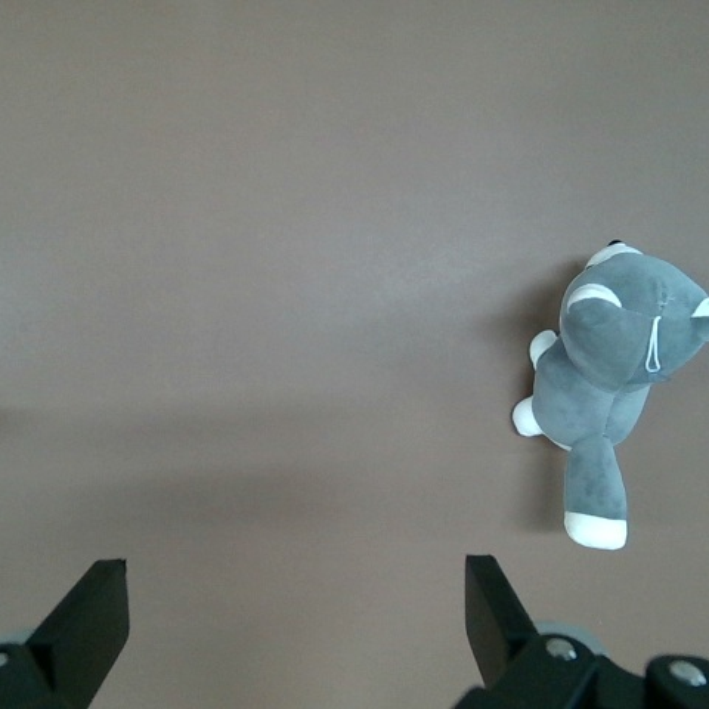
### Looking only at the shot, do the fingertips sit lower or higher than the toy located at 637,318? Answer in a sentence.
The fingertips are lower in the shot.

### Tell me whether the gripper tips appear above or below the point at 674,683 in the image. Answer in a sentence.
In the image, the gripper tips are above the point at 674,683.

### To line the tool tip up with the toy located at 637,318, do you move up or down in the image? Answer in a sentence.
For pointing at the toy located at 637,318, the required shift in the wrist image is up.

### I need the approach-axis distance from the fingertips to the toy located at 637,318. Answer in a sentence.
Only counting the approach direction, the toy located at 637,318 is forward of the fingertip plane by 29.7 cm.

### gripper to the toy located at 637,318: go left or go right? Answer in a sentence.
To center on the toy located at 637,318, the arm must translate right.

